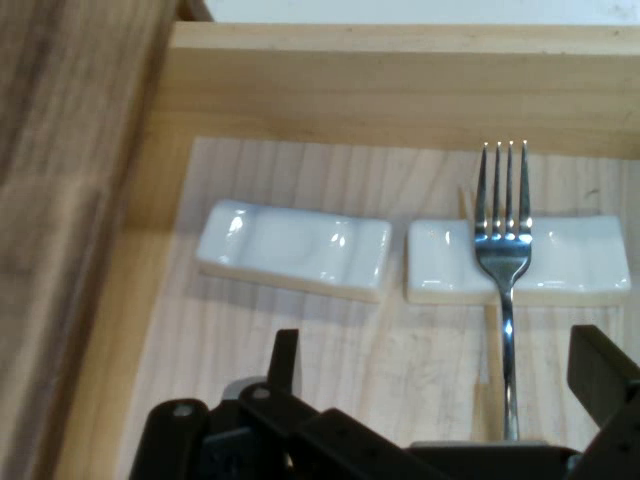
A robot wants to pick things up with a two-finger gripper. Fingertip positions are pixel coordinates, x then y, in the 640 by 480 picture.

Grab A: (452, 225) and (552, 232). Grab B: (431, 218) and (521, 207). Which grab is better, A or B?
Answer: A

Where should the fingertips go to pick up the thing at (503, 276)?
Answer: [[443, 209], [565, 242]]

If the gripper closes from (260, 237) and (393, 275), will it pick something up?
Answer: No

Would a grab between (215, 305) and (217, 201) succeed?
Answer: No

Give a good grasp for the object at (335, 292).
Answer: [[285, 307], [309, 198]]

